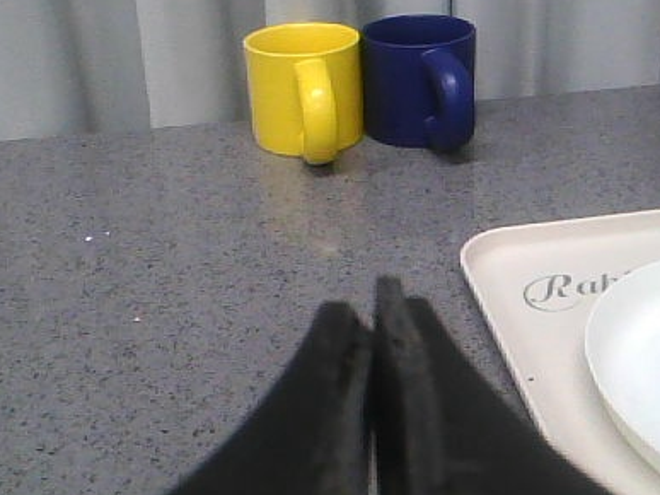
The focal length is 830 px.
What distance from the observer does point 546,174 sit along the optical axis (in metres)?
0.574

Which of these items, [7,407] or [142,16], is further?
[142,16]

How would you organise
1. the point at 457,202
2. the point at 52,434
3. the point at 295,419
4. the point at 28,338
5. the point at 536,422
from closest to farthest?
the point at 295,419 < the point at 536,422 < the point at 52,434 < the point at 28,338 < the point at 457,202

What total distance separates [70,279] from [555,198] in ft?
1.001

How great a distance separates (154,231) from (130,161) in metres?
0.121

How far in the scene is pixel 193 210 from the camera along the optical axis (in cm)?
56.3

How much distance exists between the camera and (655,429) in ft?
1.164

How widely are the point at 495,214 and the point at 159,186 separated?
23.7 centimetres

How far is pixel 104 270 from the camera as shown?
0.504 metres

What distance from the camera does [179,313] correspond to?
1.506 feet

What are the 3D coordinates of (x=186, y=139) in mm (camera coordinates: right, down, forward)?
(-115, -87, 674)

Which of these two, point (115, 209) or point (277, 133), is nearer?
point (115, 209)

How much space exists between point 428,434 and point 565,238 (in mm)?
429

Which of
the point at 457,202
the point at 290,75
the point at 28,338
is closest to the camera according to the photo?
the point at 28,338

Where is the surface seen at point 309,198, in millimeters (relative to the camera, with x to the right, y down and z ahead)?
(-14, -33, 567)

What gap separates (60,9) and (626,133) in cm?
45.2

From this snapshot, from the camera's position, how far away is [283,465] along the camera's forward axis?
7.8 centimetres

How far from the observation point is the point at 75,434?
384mm

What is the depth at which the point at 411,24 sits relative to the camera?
0.655 m

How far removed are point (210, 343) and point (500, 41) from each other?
15.53 inches

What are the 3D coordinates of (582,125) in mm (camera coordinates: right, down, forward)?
(199, -96, 647)

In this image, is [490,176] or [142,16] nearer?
[490,176]

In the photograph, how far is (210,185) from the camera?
596mm
